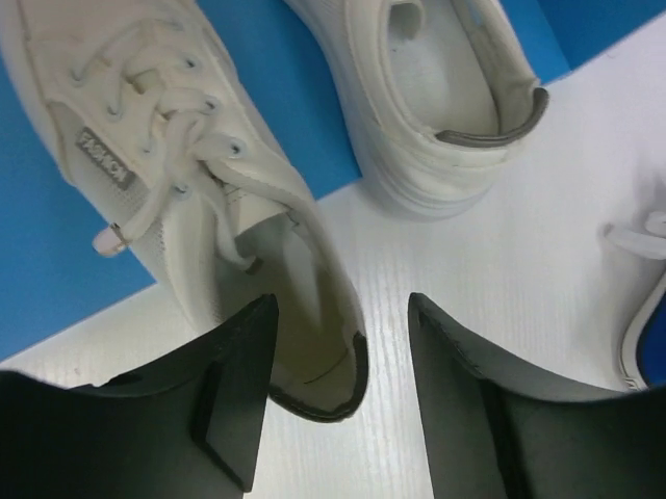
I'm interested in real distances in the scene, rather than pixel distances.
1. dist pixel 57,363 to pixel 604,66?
36.5 cm
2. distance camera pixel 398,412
23.2 cm
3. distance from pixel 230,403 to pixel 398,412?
16.4 cm
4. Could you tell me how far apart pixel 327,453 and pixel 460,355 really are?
16.9 cm
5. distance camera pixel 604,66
25.8 cm
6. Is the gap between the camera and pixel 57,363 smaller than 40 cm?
yep
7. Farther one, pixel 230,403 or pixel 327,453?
pixel 327,453
